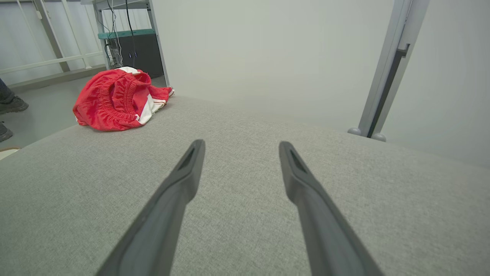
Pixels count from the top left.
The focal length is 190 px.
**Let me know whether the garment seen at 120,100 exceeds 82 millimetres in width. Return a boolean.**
True

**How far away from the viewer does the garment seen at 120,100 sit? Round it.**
16 inches.

